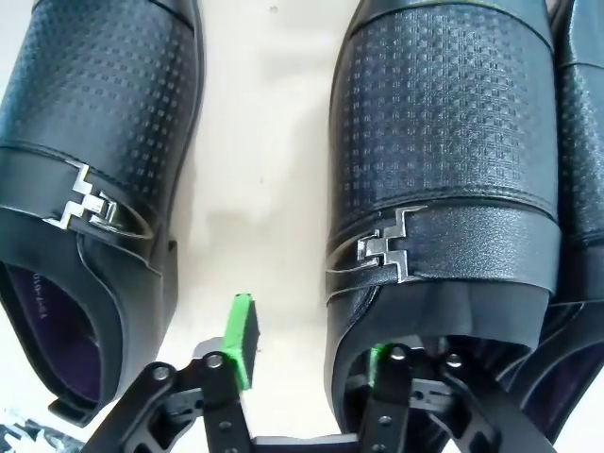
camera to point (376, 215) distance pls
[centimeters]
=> 11.3 cm, roughly.
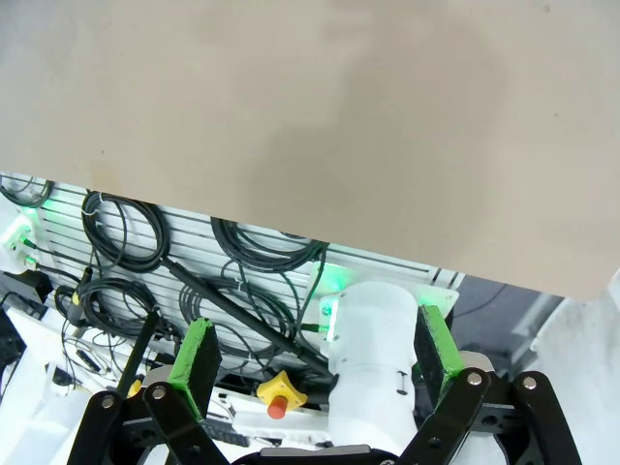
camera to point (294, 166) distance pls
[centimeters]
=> 29.7 cm, roughly.
